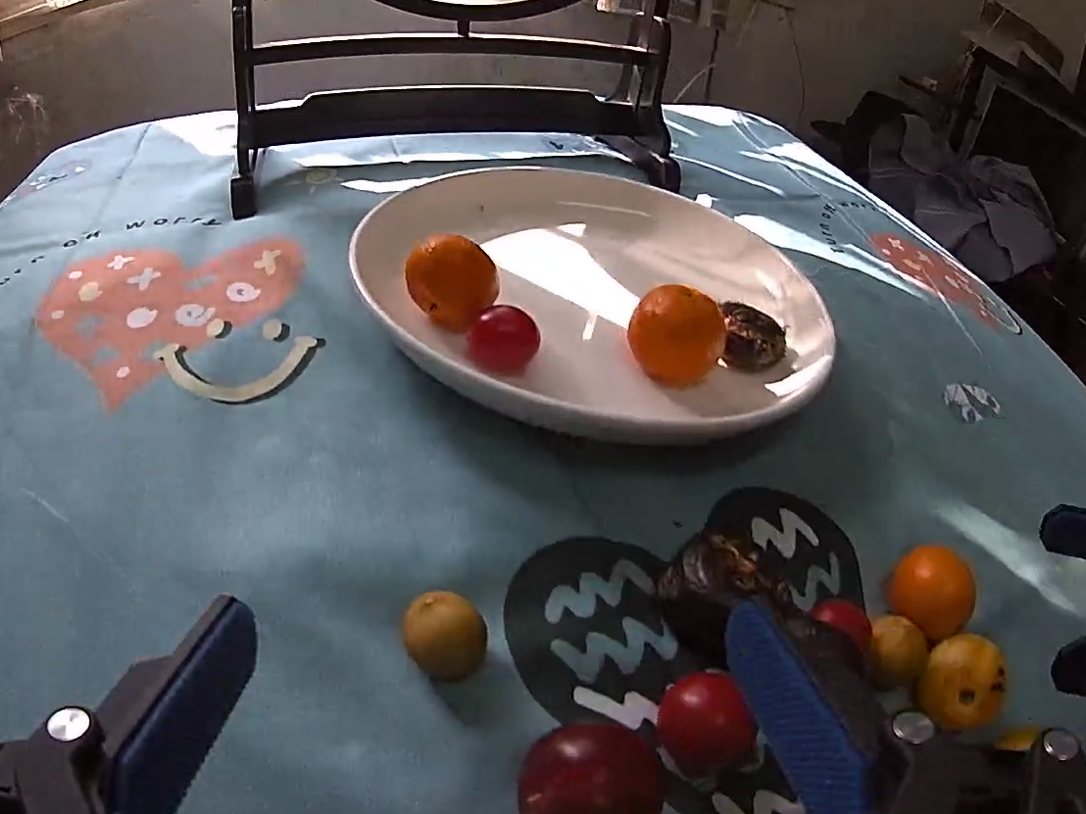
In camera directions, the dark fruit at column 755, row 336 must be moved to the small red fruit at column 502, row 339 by 12.4 centimetres left, 0.7 centimetres down and 1.9 centimetres back.
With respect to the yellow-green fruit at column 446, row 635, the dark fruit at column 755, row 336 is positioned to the right in the frame.
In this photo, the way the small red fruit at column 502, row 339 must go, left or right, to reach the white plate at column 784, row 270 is right.
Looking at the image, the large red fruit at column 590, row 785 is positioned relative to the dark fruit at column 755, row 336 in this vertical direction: down.
